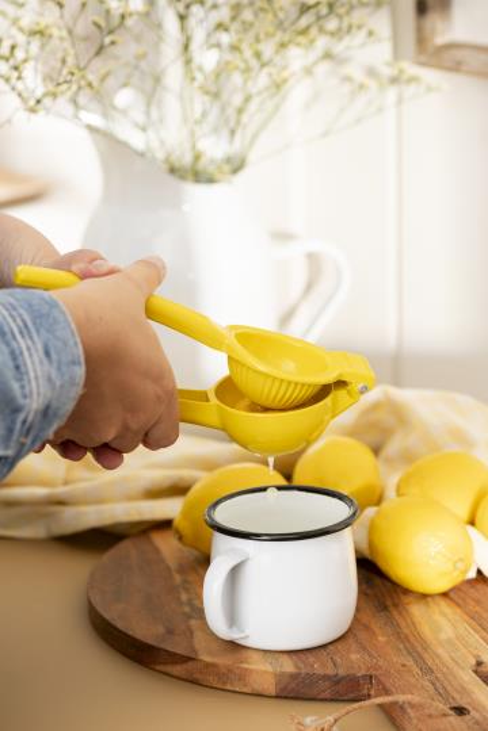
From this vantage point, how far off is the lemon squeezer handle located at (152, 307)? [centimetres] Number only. 79.9
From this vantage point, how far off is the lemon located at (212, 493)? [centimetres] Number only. 93.1
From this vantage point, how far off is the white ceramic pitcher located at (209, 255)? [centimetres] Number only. 115.4
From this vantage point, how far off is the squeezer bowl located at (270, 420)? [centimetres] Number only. 80.3
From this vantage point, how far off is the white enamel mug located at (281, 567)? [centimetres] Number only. 80.0
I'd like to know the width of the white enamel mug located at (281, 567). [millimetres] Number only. 80
